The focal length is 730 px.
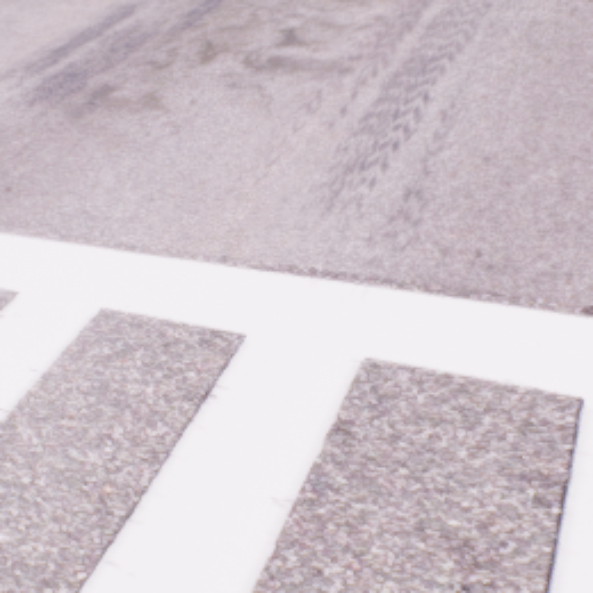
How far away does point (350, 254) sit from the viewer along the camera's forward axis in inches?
145

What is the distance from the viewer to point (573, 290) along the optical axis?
10.6ft

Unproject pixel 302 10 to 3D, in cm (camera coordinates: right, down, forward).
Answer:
(4, -264, 667)

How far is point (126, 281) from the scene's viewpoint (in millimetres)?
3800

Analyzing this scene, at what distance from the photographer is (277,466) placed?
2742 mm

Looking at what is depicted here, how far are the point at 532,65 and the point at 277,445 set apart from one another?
349 cm

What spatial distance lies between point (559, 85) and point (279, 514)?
11.4 ft

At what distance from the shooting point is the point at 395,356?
309 centimetres

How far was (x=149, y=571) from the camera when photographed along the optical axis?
8.14 ft

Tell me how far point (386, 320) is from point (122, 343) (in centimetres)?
124

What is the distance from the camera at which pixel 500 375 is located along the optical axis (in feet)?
9.60

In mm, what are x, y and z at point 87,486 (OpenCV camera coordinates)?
(-812, 732, 2795)

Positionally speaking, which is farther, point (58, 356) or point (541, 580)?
point (58, 356)

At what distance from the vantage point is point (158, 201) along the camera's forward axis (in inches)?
173

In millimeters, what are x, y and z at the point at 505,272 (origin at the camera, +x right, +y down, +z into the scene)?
(945, -114, 3398)

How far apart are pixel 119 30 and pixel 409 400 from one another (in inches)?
223

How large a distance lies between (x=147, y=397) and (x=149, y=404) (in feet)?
0.15

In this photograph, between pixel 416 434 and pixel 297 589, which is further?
pixel 416 434

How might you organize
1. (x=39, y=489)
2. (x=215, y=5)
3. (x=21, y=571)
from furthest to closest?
1. (x=215, y=5)
2. (x=39, y=489)
3. (x=21, y=571)

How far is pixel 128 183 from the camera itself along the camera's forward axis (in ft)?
15.2

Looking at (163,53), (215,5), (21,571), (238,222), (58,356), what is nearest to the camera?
(21,571)

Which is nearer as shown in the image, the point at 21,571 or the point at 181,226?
the point at 21,571

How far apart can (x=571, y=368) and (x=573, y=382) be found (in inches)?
2.9
